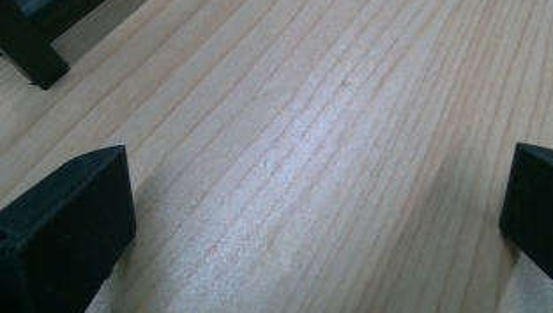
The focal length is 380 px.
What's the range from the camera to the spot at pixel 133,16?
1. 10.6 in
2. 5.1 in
2
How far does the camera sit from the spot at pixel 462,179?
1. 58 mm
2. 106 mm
2
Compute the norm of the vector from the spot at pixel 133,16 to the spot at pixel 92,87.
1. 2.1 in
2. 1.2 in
2
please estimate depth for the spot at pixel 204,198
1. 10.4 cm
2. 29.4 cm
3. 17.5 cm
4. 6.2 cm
1
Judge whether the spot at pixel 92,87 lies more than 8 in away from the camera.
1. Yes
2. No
2
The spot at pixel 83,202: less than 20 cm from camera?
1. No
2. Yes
2
